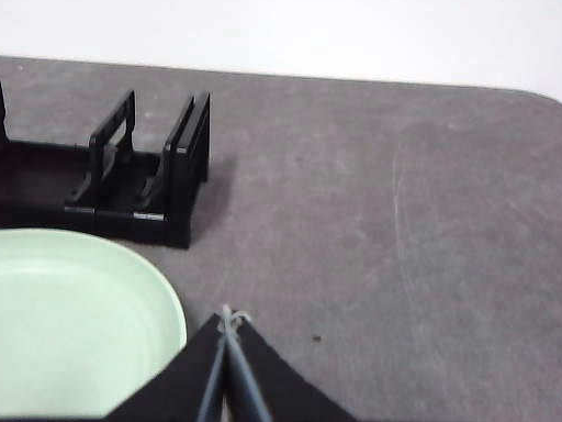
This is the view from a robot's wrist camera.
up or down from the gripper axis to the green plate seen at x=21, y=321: down
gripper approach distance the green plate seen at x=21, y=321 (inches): 5
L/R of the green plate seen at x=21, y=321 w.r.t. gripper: left
